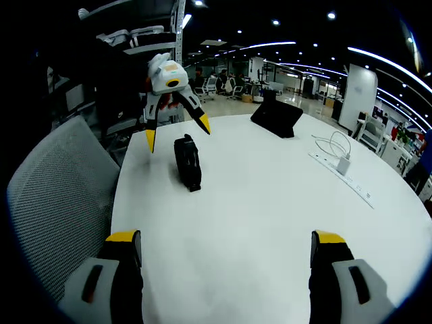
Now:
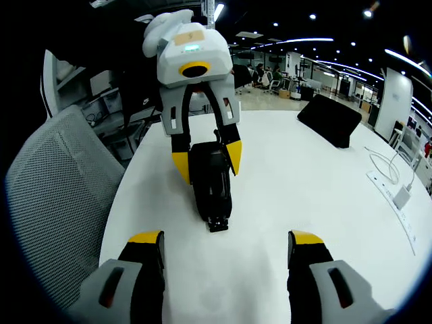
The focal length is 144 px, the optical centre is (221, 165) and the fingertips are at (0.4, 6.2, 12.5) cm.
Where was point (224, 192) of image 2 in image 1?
[196, 164]
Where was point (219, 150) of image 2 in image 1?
[190, 141]
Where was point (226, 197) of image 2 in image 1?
[197, 167]
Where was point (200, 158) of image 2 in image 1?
[180, 146]
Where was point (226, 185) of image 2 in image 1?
[197, 161]
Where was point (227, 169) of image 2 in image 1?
[197, 151]
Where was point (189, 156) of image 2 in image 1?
[174, 147]
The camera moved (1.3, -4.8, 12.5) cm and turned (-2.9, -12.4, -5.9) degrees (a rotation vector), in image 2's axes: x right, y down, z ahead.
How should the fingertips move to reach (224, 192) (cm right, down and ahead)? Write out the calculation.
In image 1: (196, 164)
Lens distortion: small
Without the rotation = (196, 164) rotated by (2.9, 12.4, 5.9) degrees = (228, 156)
Parallax in y = 156 - 192 = -36 px
Pixels from centre = 156 - 165 = -9 px
Depth = (focal length * move down - pixels from centre * move ahead) / parallax = (144 * (-4.8) - (-9) * 12.5) / (-36) = (-691.2 - (-112.5)) / (-36) = -578.7 / (-36) = 16.1 cm
Right of the camera = (x - centre x) * depth / focal length = (224 - 221) * 16.1 / 144 = 0.3 cm
Down from the camera = (y - centre y) * depth / focal length = (192 - 165) * 16.1 / 144 = 3.0 cm
Offset = (right, down, depth) - fingertips = (0.3, 3.0, 16.1) - (0.4, 6.2, 12.5) = (-0.1, -3.2, 3.6) cm
If I closed now, would that point be between the fingertips? no
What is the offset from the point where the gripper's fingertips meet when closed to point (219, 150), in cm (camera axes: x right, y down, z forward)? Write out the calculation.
In image 1: (190, 141)
Lens distortion: small
Without the rotation = (190, 141) rotated by (2.9, 12.4, 5.9) degrees = (224, 133)
Parallax in y = 133 - 150 = -17 px
Pixels from centre = 133 - 165 = -32 px
Depth = (focal length * move down - pixels from centre * move ahead) / parallax = (144 * (-4.8) - (-32) * 12.5) / (-17) = (-691.2 - (-400)) / (-17) = -291.2 / (-17) = 17.1 cm
Right of the camera = (x - centre x) * depth / focal length = (219 - 221) * 17.1 / 144 = -0.2 cm
Down from the camera = (y - centre y) * depth / focal length = (150 - 165) * 17.1 / 144 = -1.8 cm
Offset = (right, down, depth) - fingertips = (-0.2, -1.8, 17.1) - (0.4, 6.2, 12.5) = (-0.6, -8.0, 4.6) cm
If I closed now, would that point be between the fingertips? no
